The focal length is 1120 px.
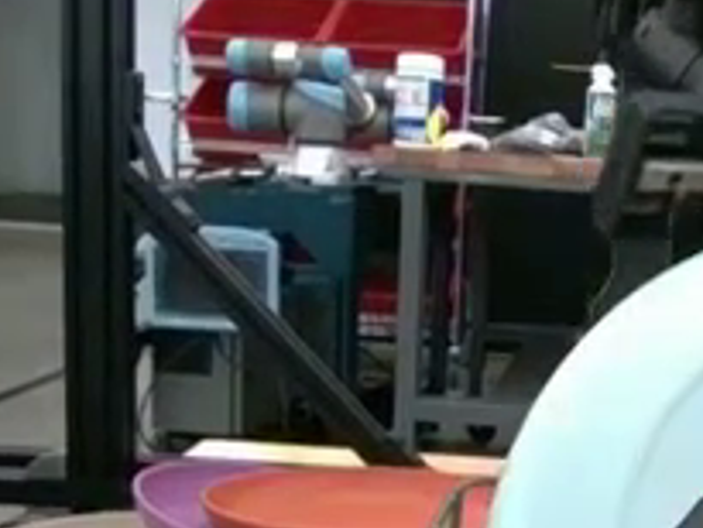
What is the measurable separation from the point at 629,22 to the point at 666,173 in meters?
0.14

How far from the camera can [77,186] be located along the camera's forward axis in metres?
0.81

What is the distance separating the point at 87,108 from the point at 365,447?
287 millimetres

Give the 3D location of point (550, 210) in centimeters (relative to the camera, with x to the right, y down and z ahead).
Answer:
(57.0, -15.6, 317.0)

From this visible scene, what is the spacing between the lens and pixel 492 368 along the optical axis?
11.085ft

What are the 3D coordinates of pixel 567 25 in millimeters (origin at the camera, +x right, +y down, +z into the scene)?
(690, -765, 3542)

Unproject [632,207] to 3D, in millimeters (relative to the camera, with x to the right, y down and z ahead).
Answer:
(98, -21, 383)

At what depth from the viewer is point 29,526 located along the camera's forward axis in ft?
2.40

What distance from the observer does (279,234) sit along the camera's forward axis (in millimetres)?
2818

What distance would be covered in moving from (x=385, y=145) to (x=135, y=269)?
1974 mm

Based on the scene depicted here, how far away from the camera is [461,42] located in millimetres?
3594

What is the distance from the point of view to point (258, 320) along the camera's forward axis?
0.78 m

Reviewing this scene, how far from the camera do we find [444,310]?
3.16 m

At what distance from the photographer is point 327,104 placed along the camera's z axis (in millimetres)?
2860

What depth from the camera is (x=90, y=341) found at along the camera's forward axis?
2.682 feet
